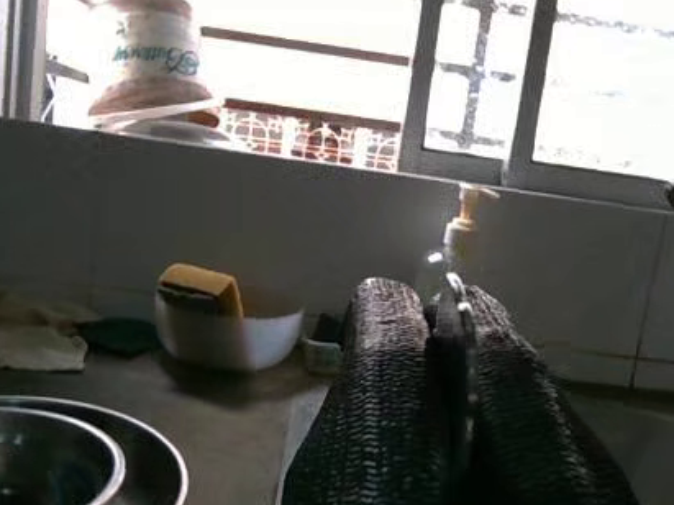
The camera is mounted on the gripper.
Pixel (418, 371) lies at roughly 74mm from the camera.
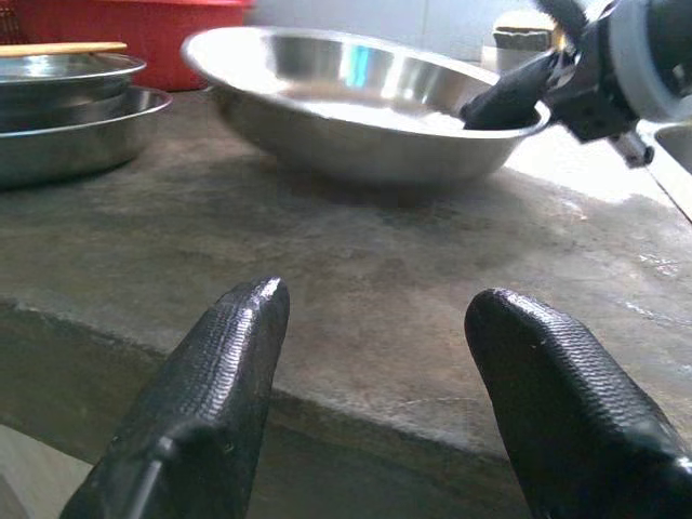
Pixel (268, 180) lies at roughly 240mm from the camera.
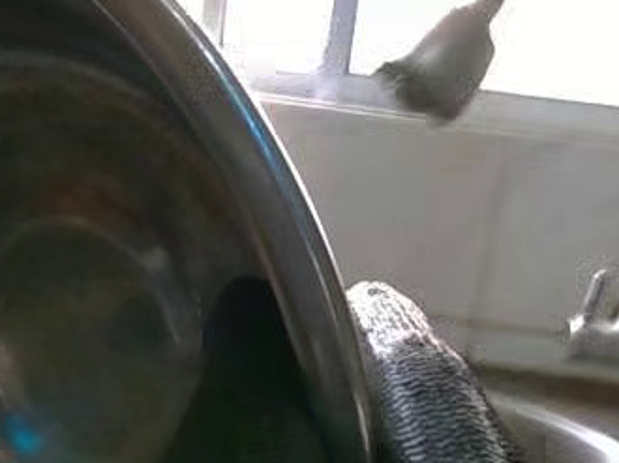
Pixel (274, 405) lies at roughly 64mm from the camera.
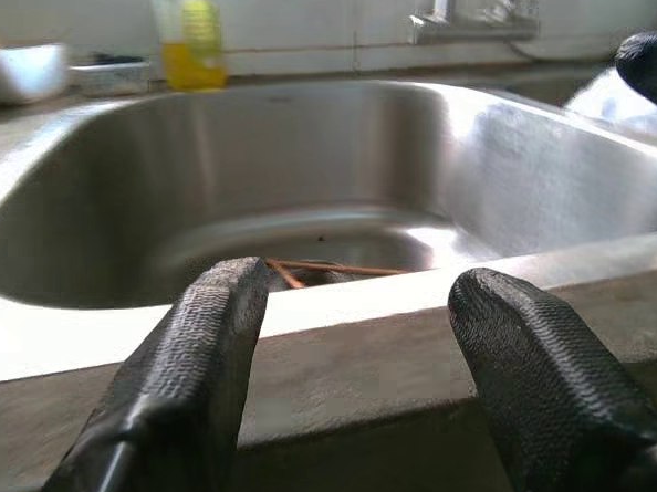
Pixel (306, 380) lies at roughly 129mm from the camera.
